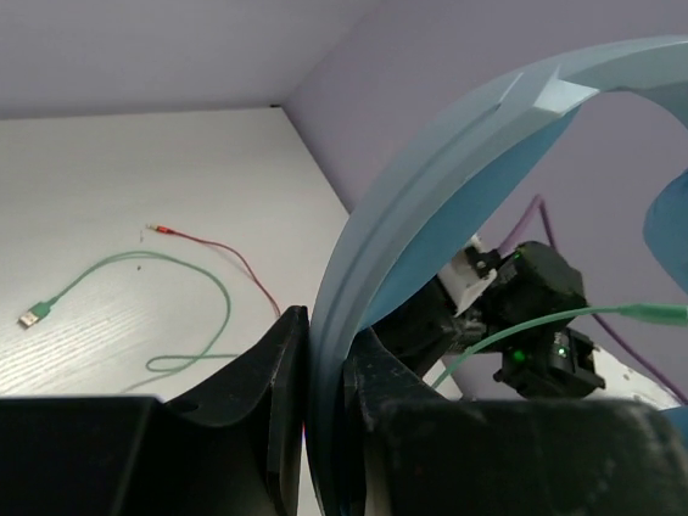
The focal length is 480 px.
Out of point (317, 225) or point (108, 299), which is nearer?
point (108, 299)

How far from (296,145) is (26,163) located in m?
0.506

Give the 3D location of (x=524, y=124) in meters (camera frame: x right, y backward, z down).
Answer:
(0.035, -0.094, -0.026)

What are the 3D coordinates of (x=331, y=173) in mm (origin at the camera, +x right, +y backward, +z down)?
(-25, -982, -174)

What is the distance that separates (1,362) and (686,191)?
53.7cm

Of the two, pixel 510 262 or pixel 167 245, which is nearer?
pixel 510 262

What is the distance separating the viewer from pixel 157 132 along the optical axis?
718mm

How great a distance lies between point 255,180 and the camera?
0.820 meters

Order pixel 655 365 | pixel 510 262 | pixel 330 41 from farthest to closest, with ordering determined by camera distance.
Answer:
pixel 330 41 > pixel 655 365 > pixel 510 262

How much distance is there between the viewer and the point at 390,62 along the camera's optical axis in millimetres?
855

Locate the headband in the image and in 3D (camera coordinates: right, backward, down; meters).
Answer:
[437, 196], at (0.019, -0.095, -0.012)

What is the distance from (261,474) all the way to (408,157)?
0.225 ft

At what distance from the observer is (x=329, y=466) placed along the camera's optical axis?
0.110m

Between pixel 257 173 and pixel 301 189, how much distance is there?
9.9 cm

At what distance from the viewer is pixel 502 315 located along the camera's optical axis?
42.0 cm

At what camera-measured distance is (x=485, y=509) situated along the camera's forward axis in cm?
2.9

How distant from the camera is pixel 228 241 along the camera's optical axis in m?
0.713

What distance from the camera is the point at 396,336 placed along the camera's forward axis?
1.281ft
